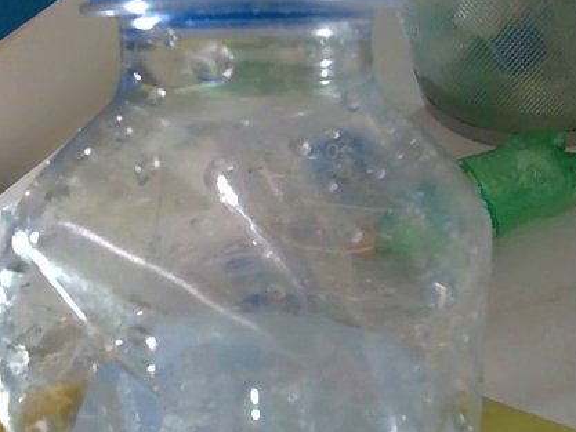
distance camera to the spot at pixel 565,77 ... 38 centimeters
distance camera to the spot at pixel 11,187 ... 65 centimeters
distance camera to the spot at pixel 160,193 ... 7 centimeters
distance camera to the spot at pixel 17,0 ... 62 centimeters
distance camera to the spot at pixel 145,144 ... 7 centimeters
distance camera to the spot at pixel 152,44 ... 7 centimeters
